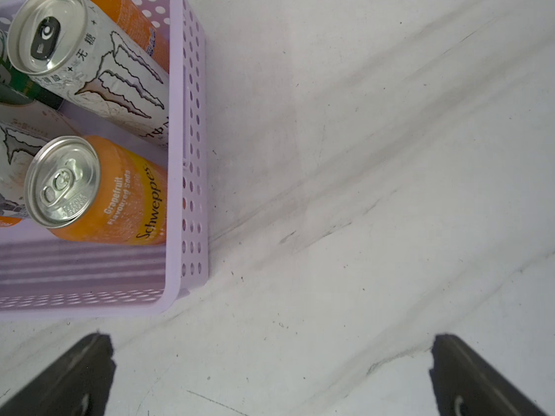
How far forward must the end effector still travel before its fingertips come level with the basket at (189,153), in centimeters?
=> Approx. 16.0 cm.
I'm aiming for the basket at (189,153): left or right from here?
=> Left.
